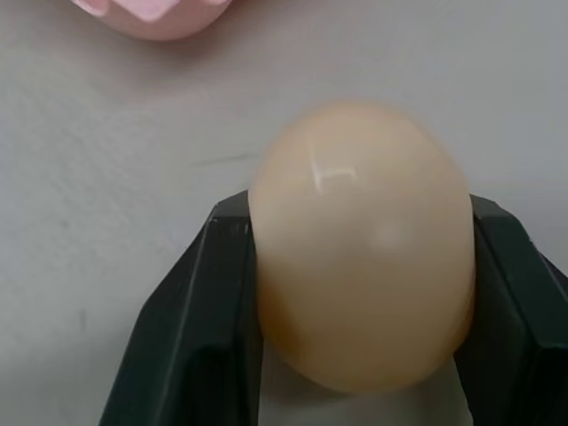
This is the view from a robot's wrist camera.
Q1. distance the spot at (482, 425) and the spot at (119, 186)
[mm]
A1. They're about 78 millimeters apart.

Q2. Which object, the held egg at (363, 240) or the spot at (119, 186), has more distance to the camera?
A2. The more distant is the spot at (119, 186).

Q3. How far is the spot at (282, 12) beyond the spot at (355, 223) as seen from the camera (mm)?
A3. Close to 59 millimeters.

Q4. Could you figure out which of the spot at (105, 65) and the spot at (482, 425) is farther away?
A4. Probably the spot at (105, 65).

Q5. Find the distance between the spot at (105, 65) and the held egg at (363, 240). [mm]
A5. About 81 millimeters, straight-line.

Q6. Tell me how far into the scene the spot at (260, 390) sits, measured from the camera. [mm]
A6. The spot at (260, 390) sits about 83 millimeters away.

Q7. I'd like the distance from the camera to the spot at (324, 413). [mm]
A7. It's roughly 82 millimeters from the lens.

